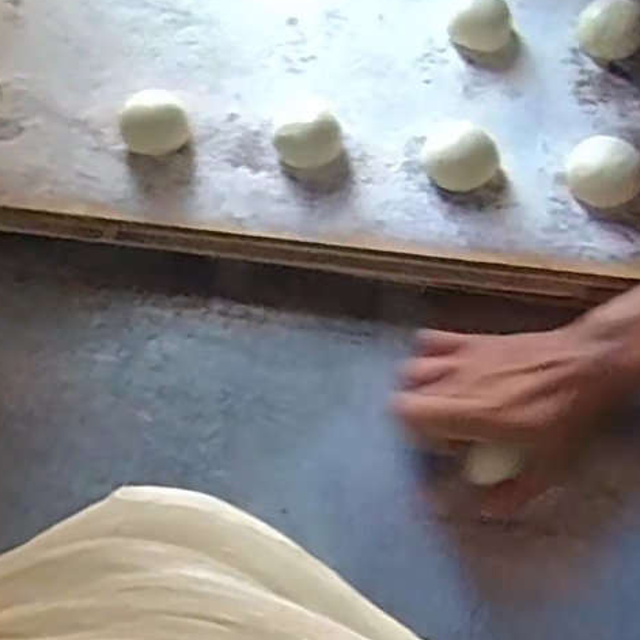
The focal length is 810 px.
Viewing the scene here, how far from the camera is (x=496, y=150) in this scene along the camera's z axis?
51.4 cm

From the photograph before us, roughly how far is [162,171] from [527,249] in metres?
0.236

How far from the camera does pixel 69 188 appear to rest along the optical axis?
0.517 m

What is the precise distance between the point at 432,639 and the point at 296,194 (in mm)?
277

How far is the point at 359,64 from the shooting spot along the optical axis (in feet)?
1.813

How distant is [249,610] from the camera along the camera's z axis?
433 mm

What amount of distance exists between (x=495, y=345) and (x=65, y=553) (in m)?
0.275

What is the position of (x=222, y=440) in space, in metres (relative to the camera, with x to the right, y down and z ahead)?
(-0.059, 0.075, 0.492)

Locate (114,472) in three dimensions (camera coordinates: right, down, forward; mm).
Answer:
(-123, 92, 487)

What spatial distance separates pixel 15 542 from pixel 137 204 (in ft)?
0.707

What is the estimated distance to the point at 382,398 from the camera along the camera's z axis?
489 mm

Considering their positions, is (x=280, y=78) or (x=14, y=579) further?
(x=280, y=78)

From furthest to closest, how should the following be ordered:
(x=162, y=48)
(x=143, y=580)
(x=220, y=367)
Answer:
(x=162, y=48) > (x=220, y=367) > (x=143, y=580)

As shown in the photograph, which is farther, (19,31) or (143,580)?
(19,31)

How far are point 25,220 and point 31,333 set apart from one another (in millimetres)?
73

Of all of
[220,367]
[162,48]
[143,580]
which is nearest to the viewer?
[143,580]

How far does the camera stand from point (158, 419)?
1.635ft

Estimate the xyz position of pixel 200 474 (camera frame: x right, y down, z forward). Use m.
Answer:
(-0.072, 0.094, 0.486)

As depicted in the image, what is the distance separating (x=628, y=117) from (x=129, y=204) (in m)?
0.330

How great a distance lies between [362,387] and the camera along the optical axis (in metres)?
0.493

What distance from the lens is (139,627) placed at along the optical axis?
0.432 meters

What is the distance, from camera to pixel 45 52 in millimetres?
569

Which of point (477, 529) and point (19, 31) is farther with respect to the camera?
point (19, 31)
